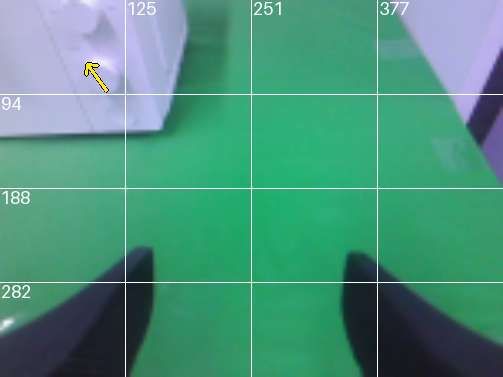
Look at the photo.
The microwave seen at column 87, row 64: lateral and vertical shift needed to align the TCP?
left 18.0cm, up 2.8cm
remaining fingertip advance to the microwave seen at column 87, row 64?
37.1cm
